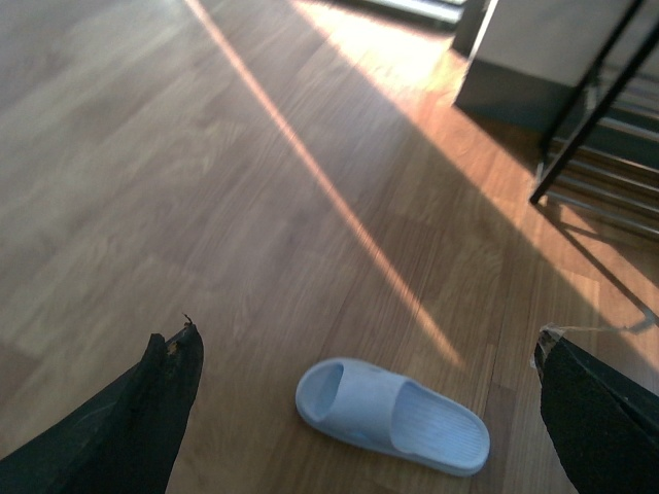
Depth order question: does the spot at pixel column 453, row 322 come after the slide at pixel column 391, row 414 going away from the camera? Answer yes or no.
yes
